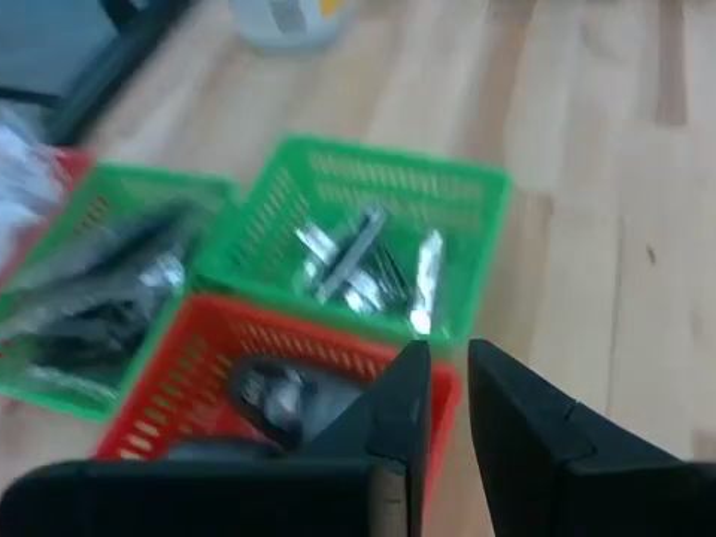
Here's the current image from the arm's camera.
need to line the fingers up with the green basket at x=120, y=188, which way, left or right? left
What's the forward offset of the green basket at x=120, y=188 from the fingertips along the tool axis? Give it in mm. 230 millimetres
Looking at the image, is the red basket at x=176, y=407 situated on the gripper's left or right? left
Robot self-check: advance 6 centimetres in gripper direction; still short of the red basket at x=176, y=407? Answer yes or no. yes
